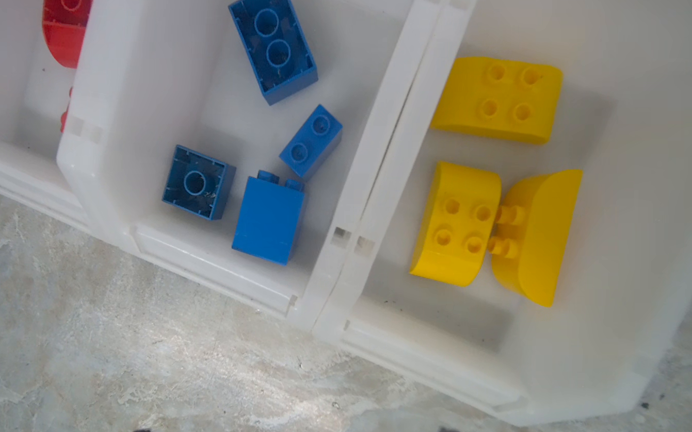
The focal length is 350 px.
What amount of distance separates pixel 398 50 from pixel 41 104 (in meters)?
0.233

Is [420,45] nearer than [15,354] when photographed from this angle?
Yes

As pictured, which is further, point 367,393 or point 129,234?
point 367,393

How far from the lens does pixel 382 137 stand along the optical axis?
13.7 centimetres

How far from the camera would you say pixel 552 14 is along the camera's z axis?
16.4cm

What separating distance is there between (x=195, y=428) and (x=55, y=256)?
0.150 m

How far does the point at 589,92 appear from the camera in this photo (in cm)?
21.2

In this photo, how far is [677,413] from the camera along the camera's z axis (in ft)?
0.728

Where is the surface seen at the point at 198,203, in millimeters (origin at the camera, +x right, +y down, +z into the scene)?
(-88, -6, 195)

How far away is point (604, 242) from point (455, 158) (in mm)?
80

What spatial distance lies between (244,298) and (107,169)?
0.089 meters

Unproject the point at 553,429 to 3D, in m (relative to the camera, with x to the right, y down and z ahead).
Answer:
(0.126, 0.124, 0.221)

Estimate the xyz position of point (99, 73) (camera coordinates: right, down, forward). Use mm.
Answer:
(-103, -55, 137)

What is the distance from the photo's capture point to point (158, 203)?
0.189 metres

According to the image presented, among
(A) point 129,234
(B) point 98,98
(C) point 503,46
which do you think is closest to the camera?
(B) point 98,98

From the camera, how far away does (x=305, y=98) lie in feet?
0.701

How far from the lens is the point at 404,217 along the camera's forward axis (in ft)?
0.708

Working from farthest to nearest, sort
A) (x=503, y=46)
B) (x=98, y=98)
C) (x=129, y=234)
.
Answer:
1. (x=503, y=46)
2. (x=129, y=234)
3. (x=98, y=98)

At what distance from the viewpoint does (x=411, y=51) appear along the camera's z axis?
13.7 centimetres

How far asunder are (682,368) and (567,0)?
0.204m

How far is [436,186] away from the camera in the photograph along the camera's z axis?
199 millimetres

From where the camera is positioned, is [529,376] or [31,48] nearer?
[529,376]

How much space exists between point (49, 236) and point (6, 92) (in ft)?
0.297
